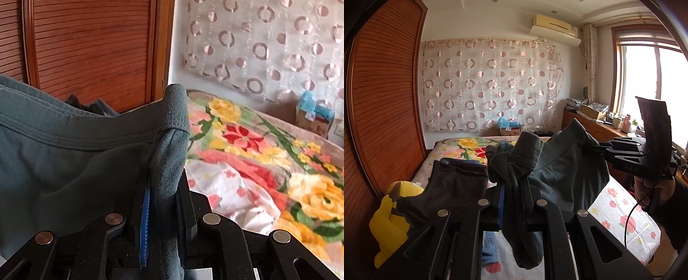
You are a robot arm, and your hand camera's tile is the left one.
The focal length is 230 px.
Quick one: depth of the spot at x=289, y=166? 786 millimetres.
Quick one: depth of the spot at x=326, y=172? 783 millimetres.
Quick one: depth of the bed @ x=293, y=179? 734 millimetres.
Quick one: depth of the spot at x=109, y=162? 140 millimetres.
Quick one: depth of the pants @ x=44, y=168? 158 millimetres.
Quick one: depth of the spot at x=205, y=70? 1750 millimetres.
